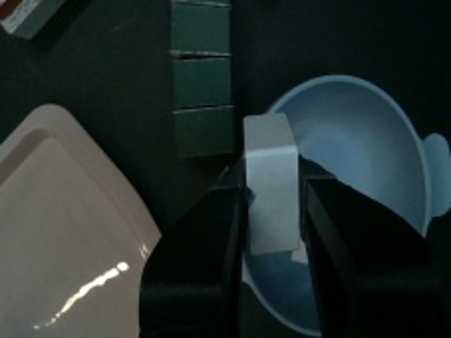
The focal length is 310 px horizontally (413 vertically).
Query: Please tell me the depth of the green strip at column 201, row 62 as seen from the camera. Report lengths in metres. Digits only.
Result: 0.215
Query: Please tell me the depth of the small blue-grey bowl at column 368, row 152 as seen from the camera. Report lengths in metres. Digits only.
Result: 0.256
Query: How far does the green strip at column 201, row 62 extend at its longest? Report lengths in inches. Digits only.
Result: 1.5
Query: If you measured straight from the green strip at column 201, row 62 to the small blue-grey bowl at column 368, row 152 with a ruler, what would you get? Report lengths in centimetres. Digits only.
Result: 14.4
